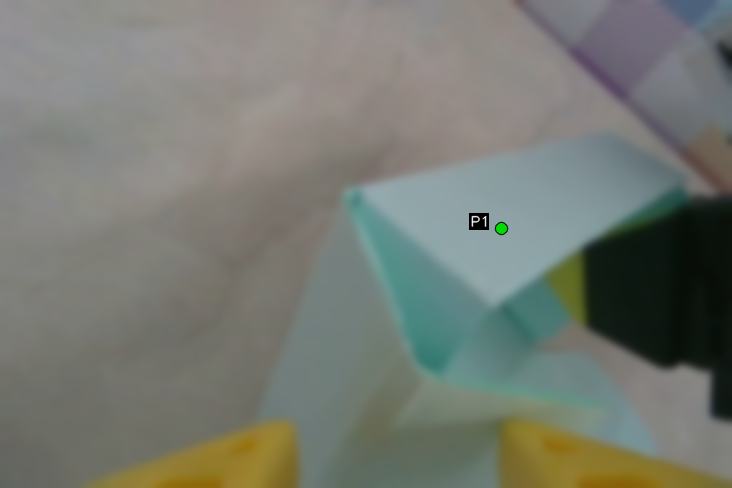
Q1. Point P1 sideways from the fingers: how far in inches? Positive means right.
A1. 0.9

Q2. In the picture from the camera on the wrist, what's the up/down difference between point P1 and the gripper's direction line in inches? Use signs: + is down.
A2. -1.2

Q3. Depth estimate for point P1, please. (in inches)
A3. 4.3

